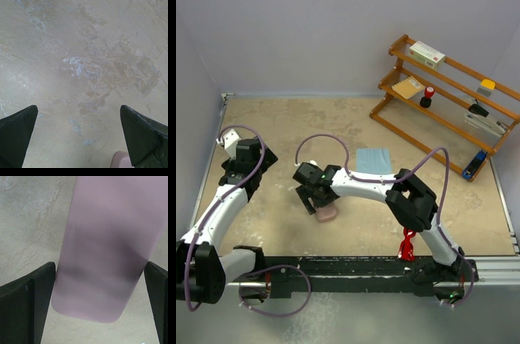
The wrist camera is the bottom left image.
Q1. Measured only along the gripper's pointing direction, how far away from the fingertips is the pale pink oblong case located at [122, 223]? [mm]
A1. 8 millimeters.

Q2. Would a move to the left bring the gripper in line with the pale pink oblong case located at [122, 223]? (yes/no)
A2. No.

